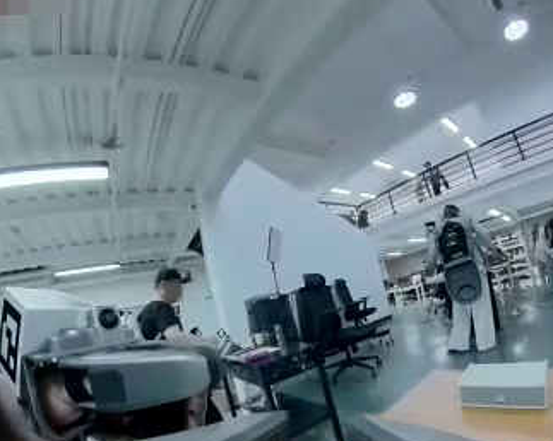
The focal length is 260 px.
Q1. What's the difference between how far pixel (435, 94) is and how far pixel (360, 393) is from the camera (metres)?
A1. 2.75 m

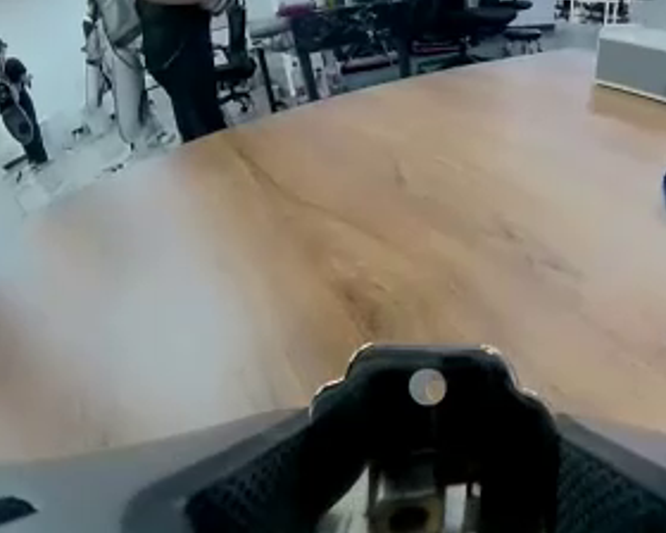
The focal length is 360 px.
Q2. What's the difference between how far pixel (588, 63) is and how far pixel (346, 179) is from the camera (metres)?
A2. 0.20 m

